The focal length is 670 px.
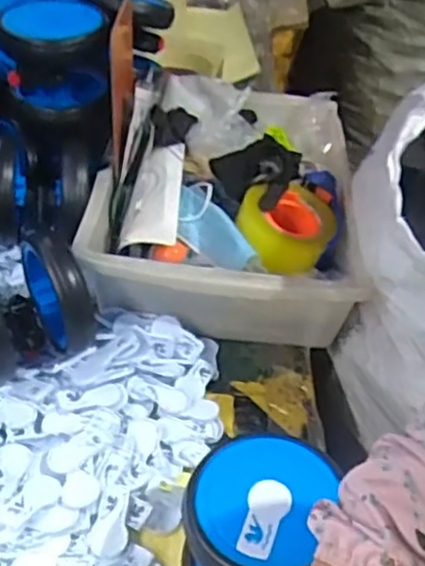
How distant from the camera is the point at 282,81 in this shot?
8.538ft

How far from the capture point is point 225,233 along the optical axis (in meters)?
0.804

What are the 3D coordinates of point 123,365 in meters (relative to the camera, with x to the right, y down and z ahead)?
(-0.097, 0.090, 0.737)

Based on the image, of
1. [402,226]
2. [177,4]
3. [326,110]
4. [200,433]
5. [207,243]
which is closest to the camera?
[402,226]

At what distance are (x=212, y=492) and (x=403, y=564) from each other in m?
0.213

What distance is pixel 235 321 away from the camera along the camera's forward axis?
0.805 m

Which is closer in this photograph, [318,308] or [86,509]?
[86,509]

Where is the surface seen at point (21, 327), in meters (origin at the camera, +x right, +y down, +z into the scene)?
(-0.199, 0.047, 0.712)

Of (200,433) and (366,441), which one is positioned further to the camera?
(366,441)

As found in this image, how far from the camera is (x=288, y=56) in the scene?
2.402 metres

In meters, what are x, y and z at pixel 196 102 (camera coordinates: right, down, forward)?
(-0.024, -0.271, 1.021)

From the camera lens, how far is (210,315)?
0.803 metres

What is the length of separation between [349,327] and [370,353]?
0.057 metres

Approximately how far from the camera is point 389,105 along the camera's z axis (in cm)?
205.0

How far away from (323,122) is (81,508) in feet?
2.195

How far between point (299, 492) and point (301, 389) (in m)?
0.246

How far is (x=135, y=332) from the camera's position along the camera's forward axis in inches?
29.91

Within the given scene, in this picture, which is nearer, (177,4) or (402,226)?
(402,226)

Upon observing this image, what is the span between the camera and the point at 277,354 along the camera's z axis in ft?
2.662

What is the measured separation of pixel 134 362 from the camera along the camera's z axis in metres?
0.741

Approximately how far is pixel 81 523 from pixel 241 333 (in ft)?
1.014

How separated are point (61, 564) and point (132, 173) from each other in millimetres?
497

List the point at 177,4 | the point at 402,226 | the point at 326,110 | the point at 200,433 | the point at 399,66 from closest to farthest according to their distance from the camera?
1. the point at 402,226
2. the point at 200,433
3. the point at 326,110
4. the point at 177,4
5. the point at 399,66
